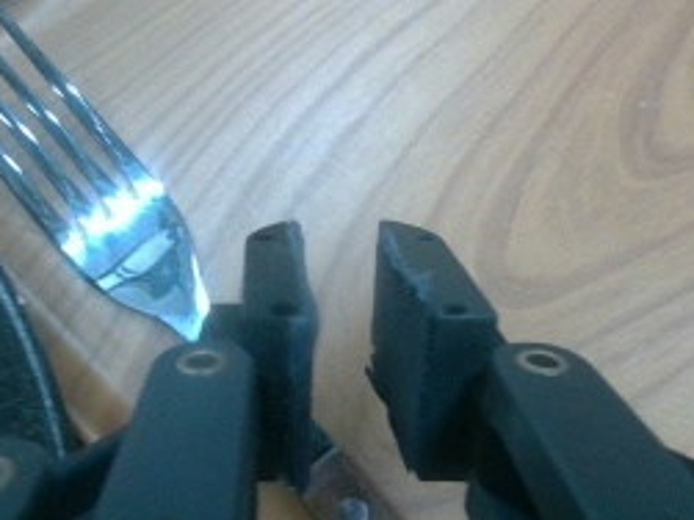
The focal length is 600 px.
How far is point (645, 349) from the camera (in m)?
0.132
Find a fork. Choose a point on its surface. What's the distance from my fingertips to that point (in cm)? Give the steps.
Where the fingertips would meet: pixel (325, 306), depth ~ 10.8 cm
Fork: pixel (98, 200), depth ~ 12.4 cm
Ahead = object depth - fingertip depth = 12.4 - 10.8 = 1.6 cm
Right of the fingertips ~ -4.6 cm
Down from the fingertips ~ -2.3 cm
Total distance = sqrt(ahead**2 + right**2 + down**2) = sqrt(1.6**2 + (-4.6)**2 + (-2.3)**2) = 5.4 cm
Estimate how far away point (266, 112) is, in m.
0.130
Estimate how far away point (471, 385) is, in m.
0.084
